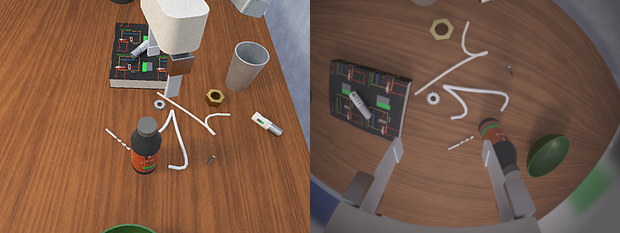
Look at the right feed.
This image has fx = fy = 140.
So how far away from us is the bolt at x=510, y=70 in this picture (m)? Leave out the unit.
0.261
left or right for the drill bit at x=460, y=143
right
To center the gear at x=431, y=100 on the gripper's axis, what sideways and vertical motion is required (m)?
0.031 left, 0.014 up
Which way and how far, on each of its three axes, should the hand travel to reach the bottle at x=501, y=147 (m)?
0.091 right, 0.035 down, 0.038 forward
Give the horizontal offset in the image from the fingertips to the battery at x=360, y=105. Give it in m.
0.176 left
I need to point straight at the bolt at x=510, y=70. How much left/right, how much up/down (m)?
0.134 right, 0.078 up
